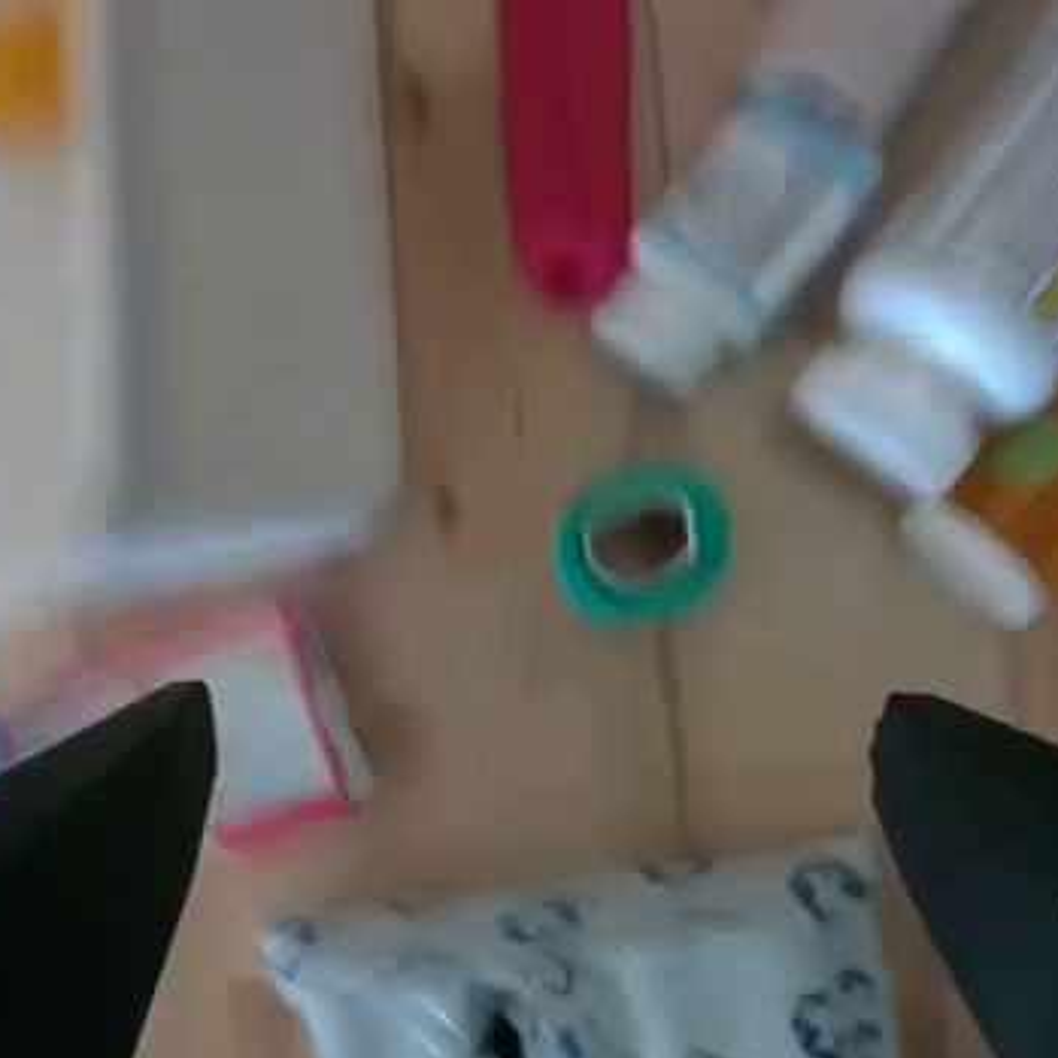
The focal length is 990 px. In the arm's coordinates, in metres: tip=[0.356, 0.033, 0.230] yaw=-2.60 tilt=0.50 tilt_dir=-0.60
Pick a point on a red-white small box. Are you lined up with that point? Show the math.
Red-white small box: pixel (241, 729)
Spot straight below the gripper: (639, 684)
Offset right in the picture: about -0.138 m
Offset up in the picture: about -0.016 m
Picture right, in the arm's axes = (cos(yaw), sin(yaw)) = (cos(-2.60), sin(-2.60)) = (-0.857, -0.516)
Picture up, in the arm's axes = (-sin(yaw), cos(yaw)) = (0.516, -0.857)
Move = offset right * picture right + offset up * picture up = -0.138 * (-0.857, -0.516) + (-0.016) * (0.516, -0.857) = (0.110, 0.085) m
New position = tip + move = (0.356, 0.033) + (0.110, 0.085) = (0.466, 0.118) m
Distance to move = sqrt(0.110^2 + 0.085^2) = 0.139 m
Lined up (within 0.02 m)? 0.139 >= 0.02, so no
